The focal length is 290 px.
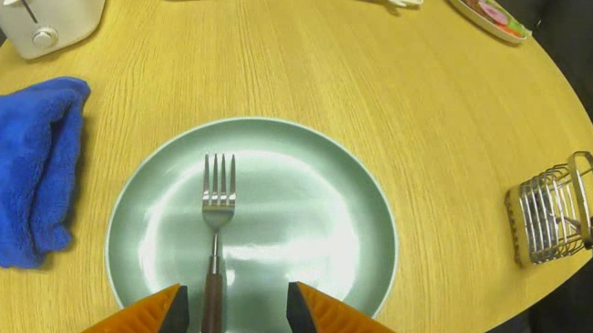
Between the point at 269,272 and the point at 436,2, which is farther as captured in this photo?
the point at 436,2

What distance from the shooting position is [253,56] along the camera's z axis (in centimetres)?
28.4

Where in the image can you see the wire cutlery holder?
(554, 211)

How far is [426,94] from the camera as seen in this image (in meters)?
0.308

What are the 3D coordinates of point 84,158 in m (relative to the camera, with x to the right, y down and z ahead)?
(-0.178, -0.008, 0.202)

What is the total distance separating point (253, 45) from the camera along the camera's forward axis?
0.961 ft

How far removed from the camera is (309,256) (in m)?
0.201

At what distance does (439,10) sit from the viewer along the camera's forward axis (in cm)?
43.8

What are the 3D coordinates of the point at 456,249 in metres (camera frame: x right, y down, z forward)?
(0.145, 0.081, 0.220)

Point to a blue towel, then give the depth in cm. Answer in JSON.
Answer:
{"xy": [8, 172], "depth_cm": 11.6}

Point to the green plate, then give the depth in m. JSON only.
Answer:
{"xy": [326, 162], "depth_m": 0.222}

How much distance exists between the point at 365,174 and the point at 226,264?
0.124m

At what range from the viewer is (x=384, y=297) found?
17.4 cm

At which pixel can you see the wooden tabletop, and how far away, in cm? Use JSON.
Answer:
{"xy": [290, 62], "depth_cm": 29.0}

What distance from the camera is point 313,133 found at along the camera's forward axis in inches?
8.32

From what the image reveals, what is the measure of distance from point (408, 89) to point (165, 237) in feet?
0.970

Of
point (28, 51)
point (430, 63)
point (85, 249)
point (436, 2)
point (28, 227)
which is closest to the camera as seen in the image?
point (28, 227)

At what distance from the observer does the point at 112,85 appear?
0.238 meters

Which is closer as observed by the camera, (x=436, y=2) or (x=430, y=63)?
(x=430, y=63)

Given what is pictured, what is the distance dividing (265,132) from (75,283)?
20.3cm

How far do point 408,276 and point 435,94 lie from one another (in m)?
0.233
